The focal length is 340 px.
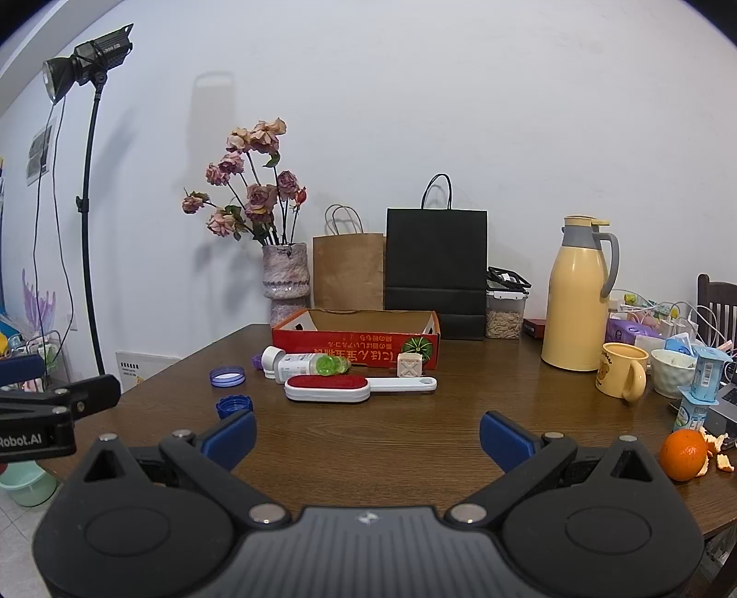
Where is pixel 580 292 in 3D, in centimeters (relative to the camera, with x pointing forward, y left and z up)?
(58.3, -41.7, 7.9)

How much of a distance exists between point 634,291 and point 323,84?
118.5 centimetres

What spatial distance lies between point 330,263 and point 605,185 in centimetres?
87.9

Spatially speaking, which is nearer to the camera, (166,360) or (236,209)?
(236,209)

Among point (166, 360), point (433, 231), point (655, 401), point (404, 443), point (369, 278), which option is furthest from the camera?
point (166, 360)

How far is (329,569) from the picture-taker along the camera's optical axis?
42 millimetres

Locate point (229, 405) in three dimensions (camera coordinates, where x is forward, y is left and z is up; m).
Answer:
(0.473, 0.209, -0.109)

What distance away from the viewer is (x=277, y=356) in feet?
1.992

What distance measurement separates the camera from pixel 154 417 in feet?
1.476

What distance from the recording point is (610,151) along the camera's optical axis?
753 mm

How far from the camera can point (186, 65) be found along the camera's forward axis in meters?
0.876

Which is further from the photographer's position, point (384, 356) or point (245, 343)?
point (245, 343)

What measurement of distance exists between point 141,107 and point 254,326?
109.0cm

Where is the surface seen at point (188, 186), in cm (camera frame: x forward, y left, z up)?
(100.4, 63.6, 51.4)

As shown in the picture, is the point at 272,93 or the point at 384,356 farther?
the point at 272,93

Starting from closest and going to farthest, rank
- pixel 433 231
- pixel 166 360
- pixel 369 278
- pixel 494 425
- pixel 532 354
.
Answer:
pixel 494 425 → pixel 532 354 → pixel 433 231 → pixel 369 278 → pixel 166 360

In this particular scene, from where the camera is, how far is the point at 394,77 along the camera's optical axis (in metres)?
0.814

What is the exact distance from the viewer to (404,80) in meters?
0.813

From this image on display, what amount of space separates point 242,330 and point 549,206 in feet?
3.180

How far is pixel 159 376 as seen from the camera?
611 millimetres

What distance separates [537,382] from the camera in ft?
1.896

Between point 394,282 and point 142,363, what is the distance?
1.116m

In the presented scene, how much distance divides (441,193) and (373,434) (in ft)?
2.376
